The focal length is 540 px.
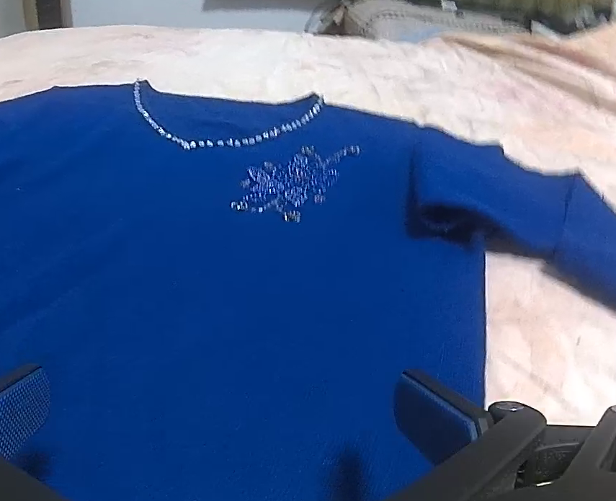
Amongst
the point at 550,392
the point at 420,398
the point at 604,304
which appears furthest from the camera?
the point at 604,304

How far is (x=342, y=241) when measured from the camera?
0.30 meters

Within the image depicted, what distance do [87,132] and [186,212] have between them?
0.504ft

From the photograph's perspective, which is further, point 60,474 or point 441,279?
point 441,279

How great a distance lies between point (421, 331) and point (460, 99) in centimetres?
38.7

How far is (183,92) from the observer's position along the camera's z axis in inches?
20.74

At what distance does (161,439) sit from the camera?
0.19 metres

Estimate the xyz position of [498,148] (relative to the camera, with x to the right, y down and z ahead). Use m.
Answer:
(0.157, -0.082, 0.413)

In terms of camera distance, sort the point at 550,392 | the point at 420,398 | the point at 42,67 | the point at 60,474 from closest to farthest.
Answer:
the point at 420,398, the point at 60,474, the point at 550,392, the point at 42,67

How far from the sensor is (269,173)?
0.36m

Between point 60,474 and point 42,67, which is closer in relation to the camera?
point 60,474

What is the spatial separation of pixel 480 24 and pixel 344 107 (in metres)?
0.97

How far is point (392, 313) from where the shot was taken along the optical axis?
0.26 m

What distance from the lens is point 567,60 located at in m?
0.67

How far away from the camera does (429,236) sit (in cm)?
31.0

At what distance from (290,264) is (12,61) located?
614 mm

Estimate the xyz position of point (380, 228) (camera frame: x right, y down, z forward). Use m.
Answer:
(0.043, -0.013, 0.315)

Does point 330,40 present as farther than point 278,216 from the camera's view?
Yes

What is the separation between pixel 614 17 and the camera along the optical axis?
786 millimetres

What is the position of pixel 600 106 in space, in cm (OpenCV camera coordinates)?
(34.9, -16.4, 54.8)

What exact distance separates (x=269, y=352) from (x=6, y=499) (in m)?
0.18

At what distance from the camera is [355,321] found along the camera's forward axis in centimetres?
25.2
